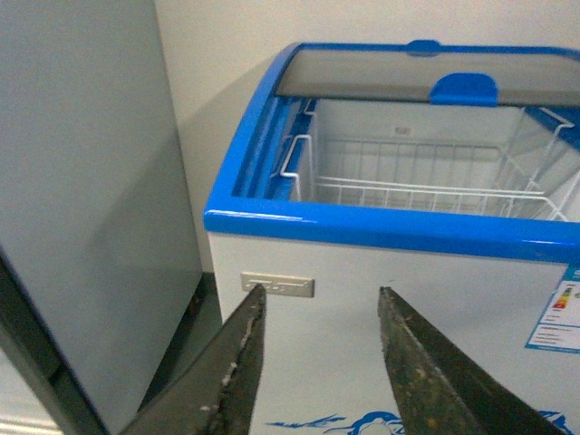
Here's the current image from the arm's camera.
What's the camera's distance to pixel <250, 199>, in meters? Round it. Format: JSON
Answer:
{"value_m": 0.33}
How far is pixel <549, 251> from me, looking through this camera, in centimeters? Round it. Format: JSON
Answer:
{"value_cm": 29}
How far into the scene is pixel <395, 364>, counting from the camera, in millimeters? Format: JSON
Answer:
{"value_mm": 87}
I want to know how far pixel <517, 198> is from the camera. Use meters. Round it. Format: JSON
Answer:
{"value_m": 0.61}
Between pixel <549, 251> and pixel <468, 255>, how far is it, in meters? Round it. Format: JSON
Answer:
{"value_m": 0.06}
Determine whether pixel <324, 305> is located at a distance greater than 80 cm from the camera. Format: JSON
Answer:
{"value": false}
